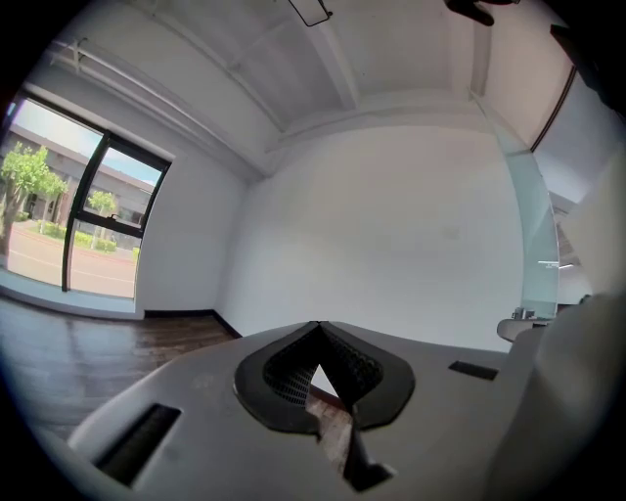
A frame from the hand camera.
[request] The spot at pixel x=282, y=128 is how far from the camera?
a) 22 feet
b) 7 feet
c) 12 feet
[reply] b
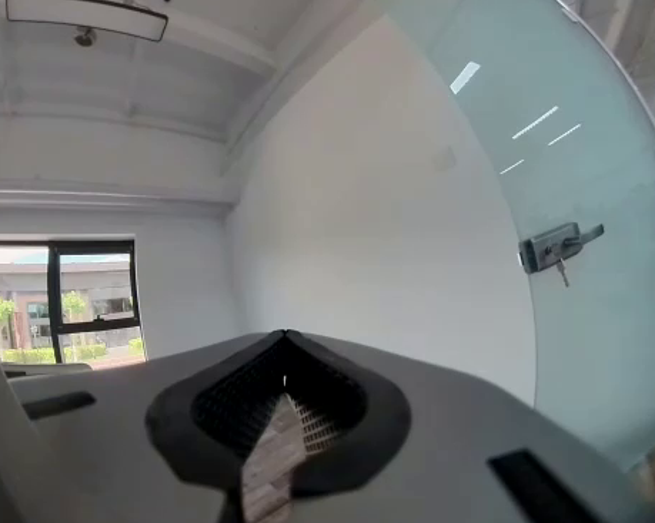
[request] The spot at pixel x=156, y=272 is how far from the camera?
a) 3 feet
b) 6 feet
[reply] b
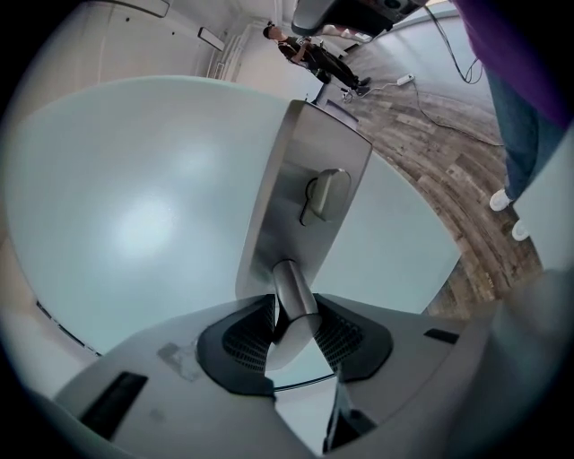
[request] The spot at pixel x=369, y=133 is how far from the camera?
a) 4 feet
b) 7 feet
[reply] a
